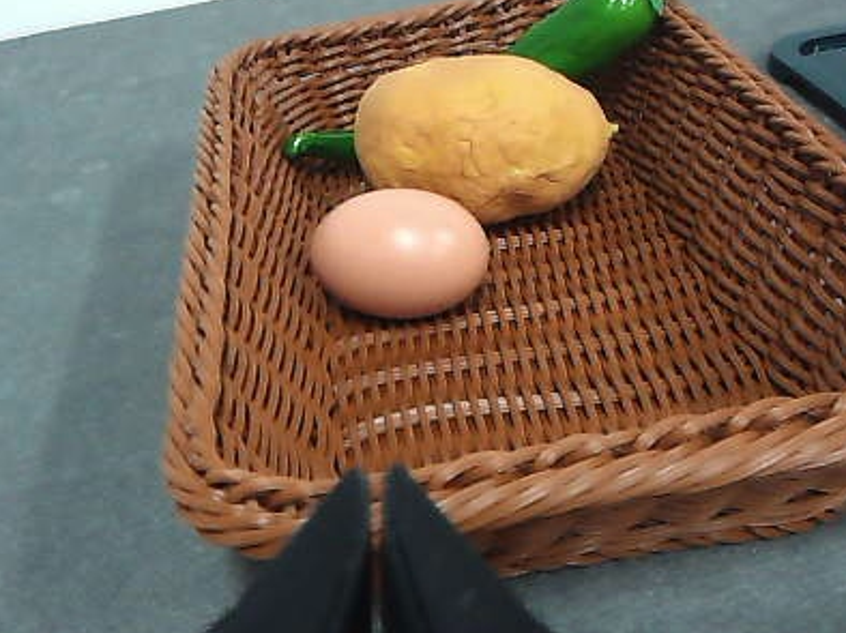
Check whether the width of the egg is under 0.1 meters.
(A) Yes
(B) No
A
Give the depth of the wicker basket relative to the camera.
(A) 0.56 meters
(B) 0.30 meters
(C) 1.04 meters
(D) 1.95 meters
B
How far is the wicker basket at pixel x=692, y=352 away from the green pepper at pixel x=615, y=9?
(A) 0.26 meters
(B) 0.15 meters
B
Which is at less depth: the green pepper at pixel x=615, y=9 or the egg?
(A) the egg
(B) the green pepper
A
